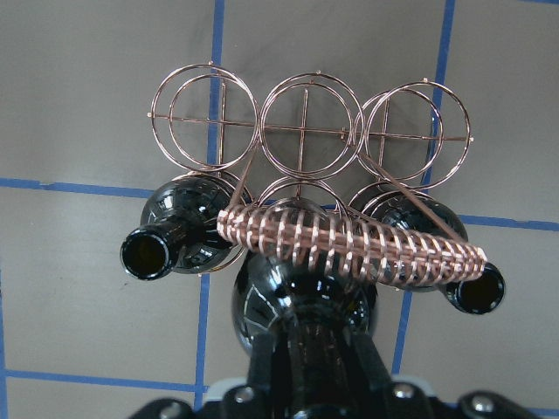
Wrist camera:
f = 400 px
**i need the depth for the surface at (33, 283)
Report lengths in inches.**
Approximately 18.6 inches

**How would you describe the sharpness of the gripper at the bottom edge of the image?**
The gripper at the bottom edge appears blurred and out of focus.

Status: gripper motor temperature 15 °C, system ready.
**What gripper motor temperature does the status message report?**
15 °C

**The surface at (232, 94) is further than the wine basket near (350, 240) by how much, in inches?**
Approximately 11.8 inches

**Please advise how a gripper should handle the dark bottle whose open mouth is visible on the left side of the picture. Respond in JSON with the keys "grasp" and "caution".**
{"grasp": "Close the jaws gently around the neck and draw the bottle out along its own axis.", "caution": "Use moderate force, as the surface looks smooth and glossy, and avoid catching the wire frame."}

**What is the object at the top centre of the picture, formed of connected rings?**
A copper-coloured wire rack

